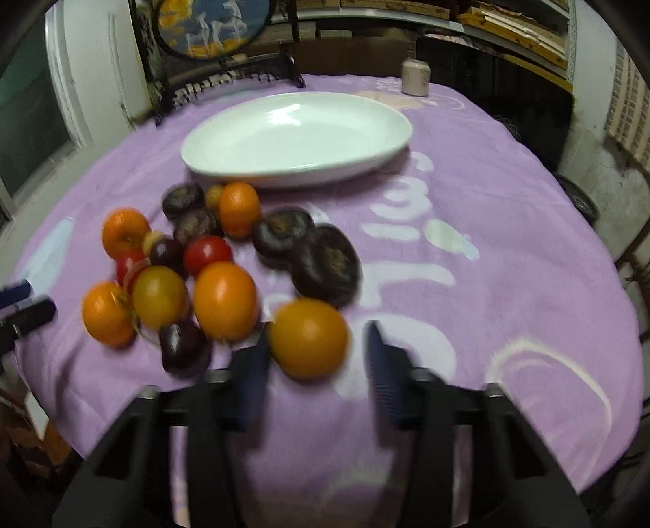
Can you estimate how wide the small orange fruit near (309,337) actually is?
3.4 cm
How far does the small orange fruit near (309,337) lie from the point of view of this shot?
9.5 cm
